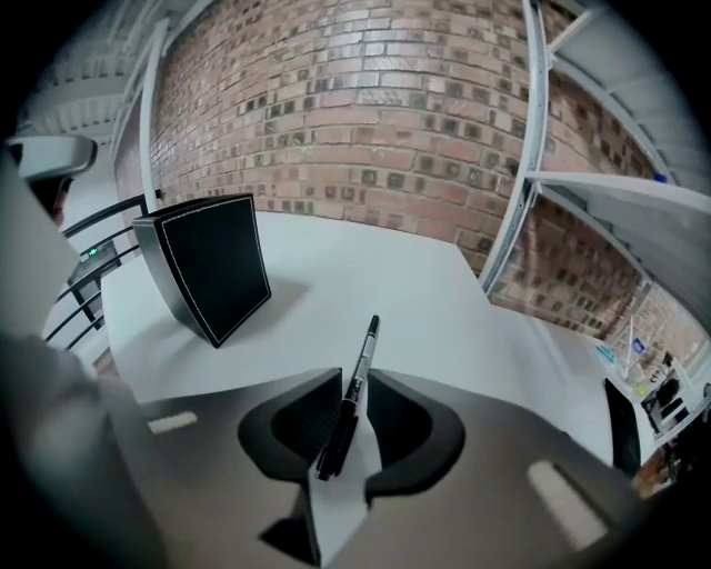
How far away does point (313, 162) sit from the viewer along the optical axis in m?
0.47

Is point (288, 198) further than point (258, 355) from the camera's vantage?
Yes

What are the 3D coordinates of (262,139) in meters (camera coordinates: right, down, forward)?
(-0.355, -0.544, 0.467)

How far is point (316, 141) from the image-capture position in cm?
43.6

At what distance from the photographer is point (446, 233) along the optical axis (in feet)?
1.53

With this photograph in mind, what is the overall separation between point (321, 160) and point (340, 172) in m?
0.08

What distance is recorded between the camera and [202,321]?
5.09 inches

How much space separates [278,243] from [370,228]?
0.28 meters

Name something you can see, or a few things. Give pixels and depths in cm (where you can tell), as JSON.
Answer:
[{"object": "pen holder", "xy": [211, 267], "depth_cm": 12.9}, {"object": "thin black marker", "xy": [353, 382]}]

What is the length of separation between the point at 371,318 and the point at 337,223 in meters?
0.40

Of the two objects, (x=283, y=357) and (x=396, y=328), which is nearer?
(x=283, y=357)

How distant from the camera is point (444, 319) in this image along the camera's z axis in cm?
21.5

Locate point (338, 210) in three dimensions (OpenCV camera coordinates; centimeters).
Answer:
(-6.3, -24.6, 53.7)

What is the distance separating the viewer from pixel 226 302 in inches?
6.03

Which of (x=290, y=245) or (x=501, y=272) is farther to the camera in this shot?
(x=501, y=272)

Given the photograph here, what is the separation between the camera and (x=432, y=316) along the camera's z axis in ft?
0.72

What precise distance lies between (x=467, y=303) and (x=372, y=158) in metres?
0.46

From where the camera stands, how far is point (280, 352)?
0.16m
